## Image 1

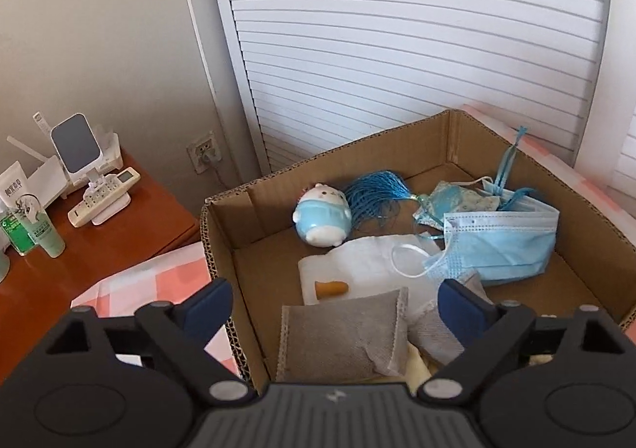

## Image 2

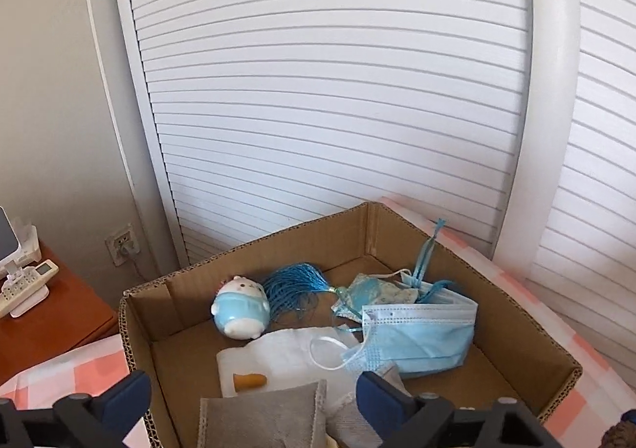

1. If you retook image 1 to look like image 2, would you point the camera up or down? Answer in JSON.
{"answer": "up"}
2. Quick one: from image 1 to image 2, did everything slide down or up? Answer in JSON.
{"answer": "down"}
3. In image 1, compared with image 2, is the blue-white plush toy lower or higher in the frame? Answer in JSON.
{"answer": "higher"}
